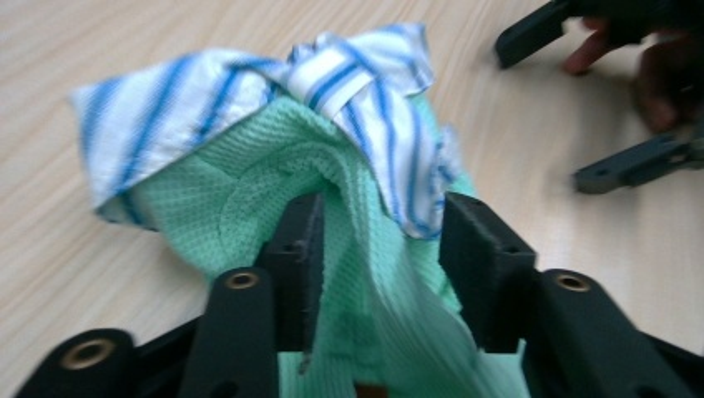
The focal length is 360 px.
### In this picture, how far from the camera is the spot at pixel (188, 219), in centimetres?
10.1 centimetres

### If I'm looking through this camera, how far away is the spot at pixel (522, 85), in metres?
0.228 metres

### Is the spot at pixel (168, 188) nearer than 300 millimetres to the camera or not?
yes

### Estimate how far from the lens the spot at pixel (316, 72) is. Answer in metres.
0.105 metres

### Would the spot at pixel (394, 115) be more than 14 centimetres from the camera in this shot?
no

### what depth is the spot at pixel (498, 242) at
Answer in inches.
2.8 inches

